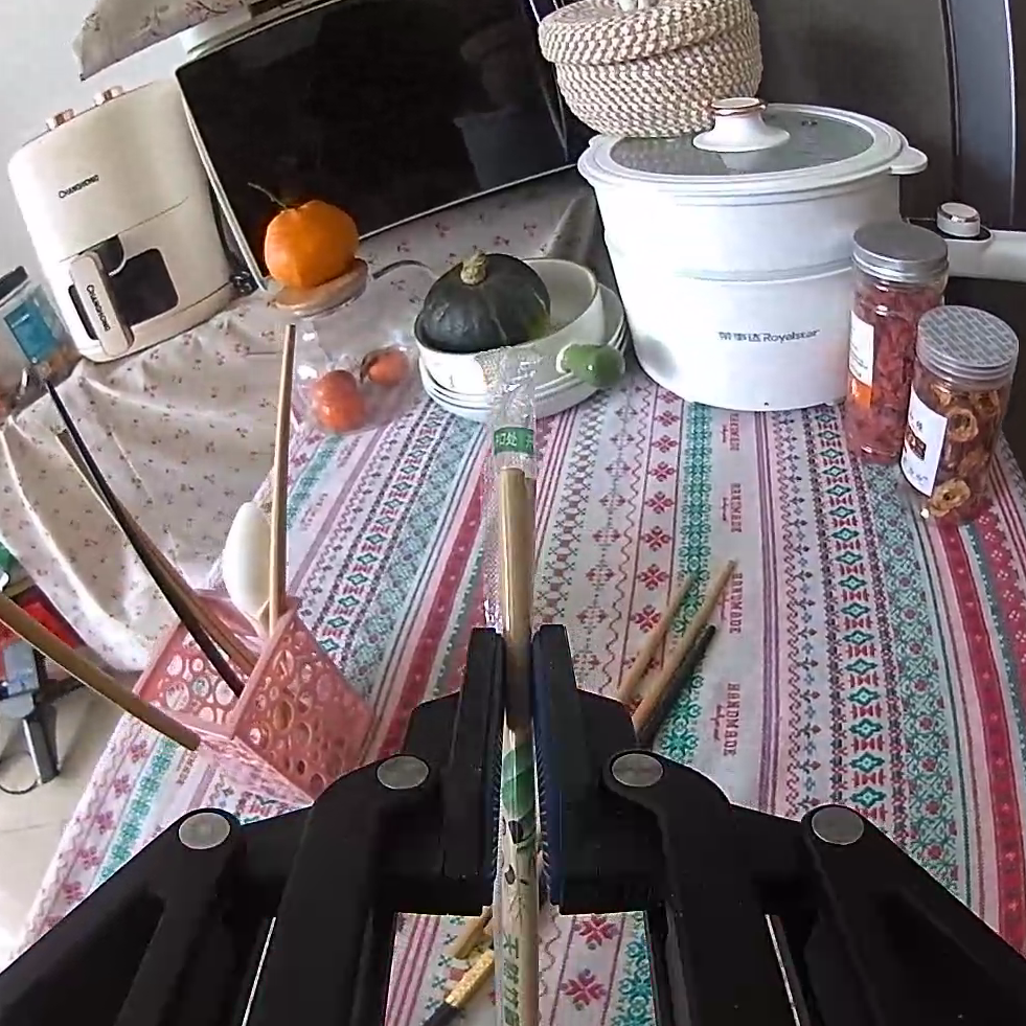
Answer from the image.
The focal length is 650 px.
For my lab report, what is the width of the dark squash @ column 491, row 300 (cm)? Approximately 9.5 cm
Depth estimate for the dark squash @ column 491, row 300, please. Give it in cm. Approximately 45.7 cm
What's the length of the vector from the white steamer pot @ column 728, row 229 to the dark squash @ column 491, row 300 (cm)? Approximately 18.6 cm
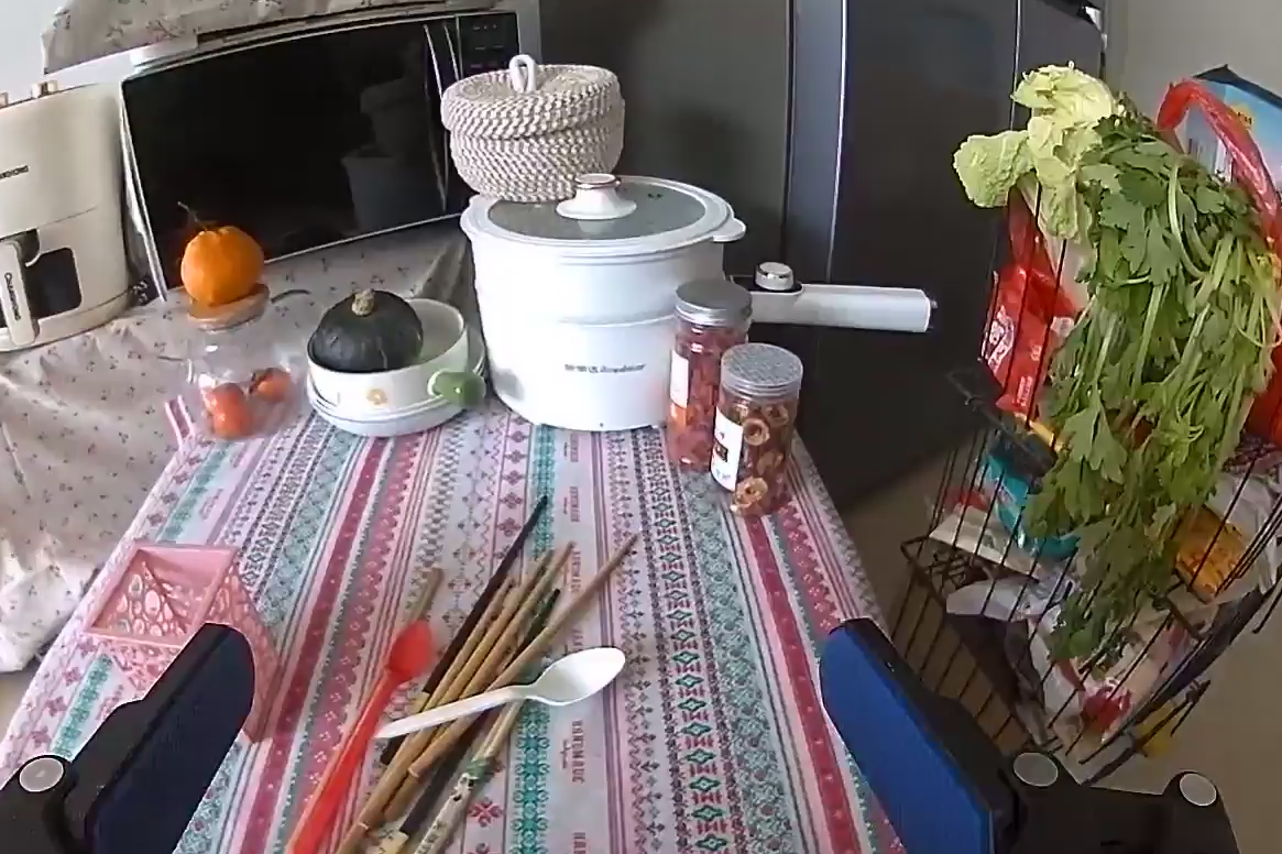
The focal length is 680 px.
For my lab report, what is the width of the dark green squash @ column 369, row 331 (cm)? Approximately 9.6 cm
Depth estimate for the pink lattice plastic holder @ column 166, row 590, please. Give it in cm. Approximately 36.9 cm
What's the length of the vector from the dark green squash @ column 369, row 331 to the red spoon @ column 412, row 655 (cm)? Approximately 29.3 cm
